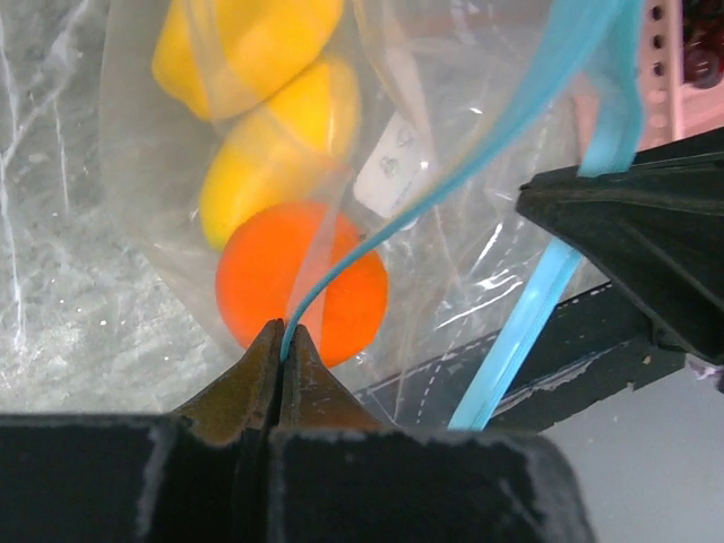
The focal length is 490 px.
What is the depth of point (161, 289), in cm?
29.5
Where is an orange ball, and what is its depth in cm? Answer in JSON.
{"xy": [268, 246], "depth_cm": 19.0}
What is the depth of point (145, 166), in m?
0.272
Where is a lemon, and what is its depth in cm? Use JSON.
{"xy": [234, 45], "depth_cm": 21.4}
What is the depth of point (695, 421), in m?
0.510
